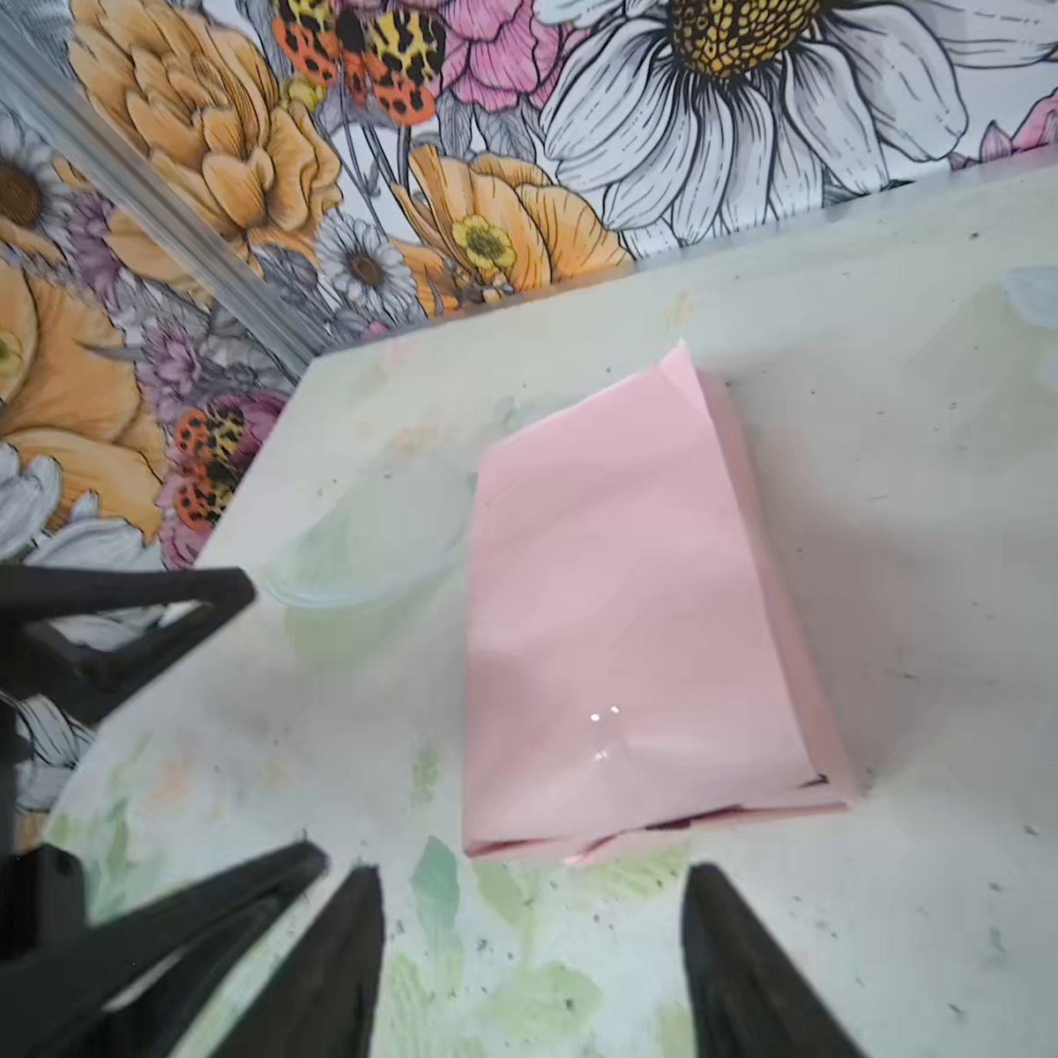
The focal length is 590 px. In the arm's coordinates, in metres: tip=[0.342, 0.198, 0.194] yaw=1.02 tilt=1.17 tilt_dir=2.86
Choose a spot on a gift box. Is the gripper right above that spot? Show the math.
Gift box: pixel (646, 699)
Going straight down, the gripper lands at: (788, 965)
Error right in the image ≈ -0.015 m
Error up in the image ≈ 0.074 m
Image right, in the arm's axes = (cos(yaw), sin(yaw)) = (cos(1.02), sin(1.02)) = (0.523, 0.852)
Image up, in the arm's axes = (-sin(yaw), cos(yaw)) = (-0.852, 0.523)
Move = error right × image right + error up × image up = -0.015 × (0.523, 0.852) + 0.074 × (-0.852, 0.523) = (-0.071, 0.026) m
New position = tip + move = (0.342, 0.198) + (-0.071, 0.026) = (0.271, 0.224) m
Distance to move = √((-0.071)² + 0.026²) = 0.076 m
Lined up (within 0.02 m)? 0.076 ≥ 0.02, so no
